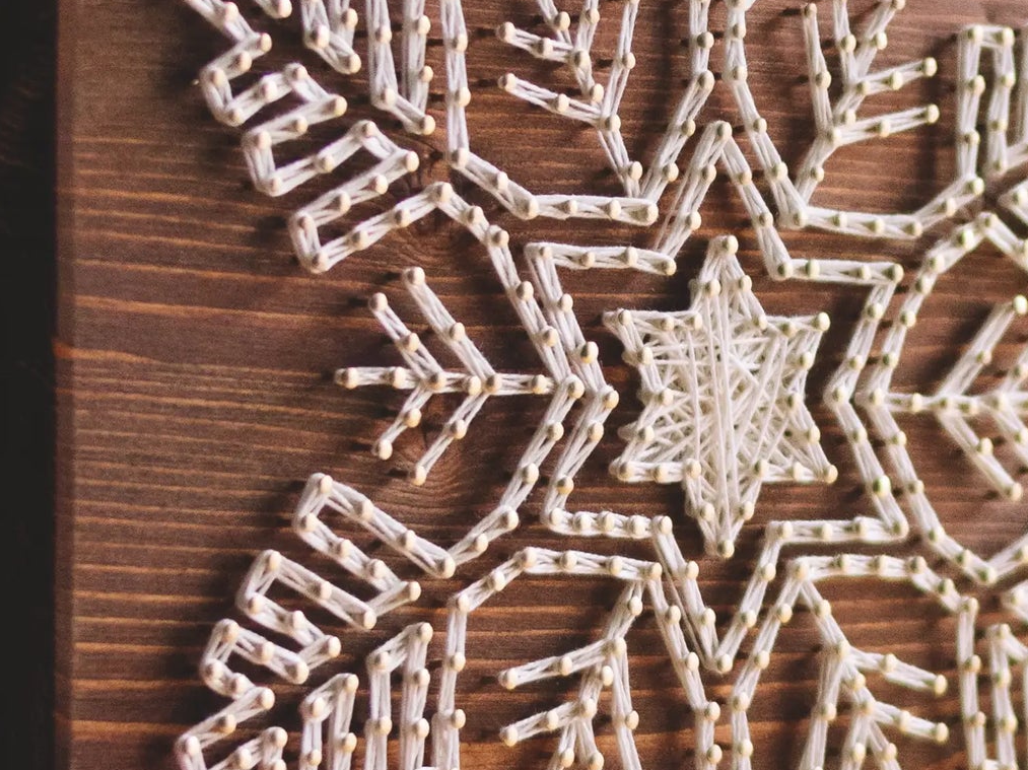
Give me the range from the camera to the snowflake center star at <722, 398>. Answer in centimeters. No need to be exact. 57 centimeters
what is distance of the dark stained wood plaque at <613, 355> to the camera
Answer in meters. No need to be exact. 0.56 meters
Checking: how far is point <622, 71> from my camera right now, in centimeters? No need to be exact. 56 centimeters
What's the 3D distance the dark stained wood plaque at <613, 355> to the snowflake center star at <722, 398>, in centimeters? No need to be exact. 2 centimeters
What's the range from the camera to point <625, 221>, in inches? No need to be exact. 22 inches
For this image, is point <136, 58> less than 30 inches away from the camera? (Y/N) Y
